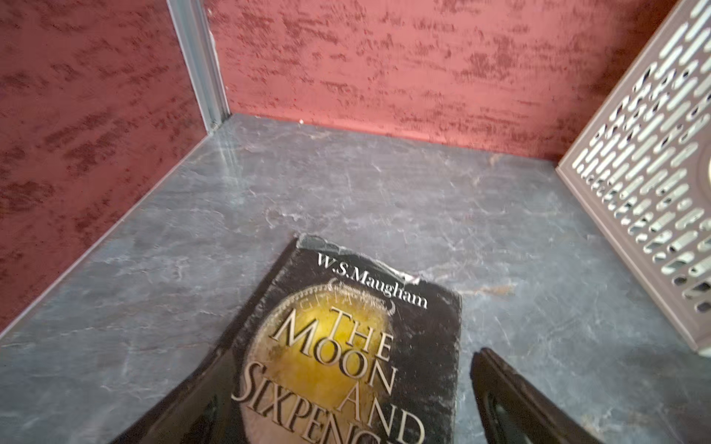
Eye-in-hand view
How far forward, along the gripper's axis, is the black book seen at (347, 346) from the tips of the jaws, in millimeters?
Approx. 49 millimeters.
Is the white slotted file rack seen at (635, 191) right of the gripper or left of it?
Right.
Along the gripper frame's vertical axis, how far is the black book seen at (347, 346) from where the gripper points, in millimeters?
55 millimeters down.
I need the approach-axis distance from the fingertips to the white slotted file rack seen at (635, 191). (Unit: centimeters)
Approx. 19.0 centimeters.
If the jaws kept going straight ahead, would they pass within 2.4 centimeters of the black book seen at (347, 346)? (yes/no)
No.
